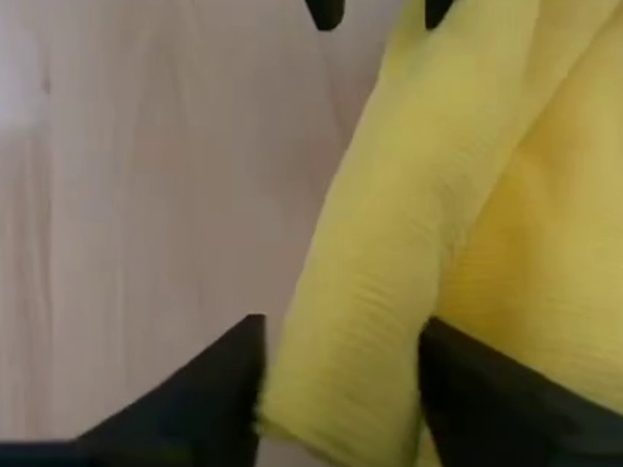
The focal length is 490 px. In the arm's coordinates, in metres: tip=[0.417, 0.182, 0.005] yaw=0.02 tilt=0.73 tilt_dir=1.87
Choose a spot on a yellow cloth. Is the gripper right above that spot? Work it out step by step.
Yellow cloth: pixel (553, 212)
Going straight down, the gripper lands at: (350, 336)
Error right in the image: about 0.049 m
Error up in the image: about 0.029 m
Image right, in the arm's axes = (cos(yaw), sin(yaw)) = (cos(0.02), sin(0.02)) = (1.000, 0.020)
Image up, in the arm's axes = (-sin(yaw), cos(yaw)) = (-0.020, 1.000)
Move = error right * image right + error up * image up = 0.049 * (1.000, 0.020) + 0.029 * (-0.020, 1.000) = (0.048, 0.030) m
Goal = tip + move = (0.417, 0.182) + (0.048, 0.030) = (0.465, 0.212) m
Length of the move = sqrt(0.048^2 + 0.030^2) = 0.057 m
Lined up (within 0.02 m)? 0.057 >= 0.02, so no
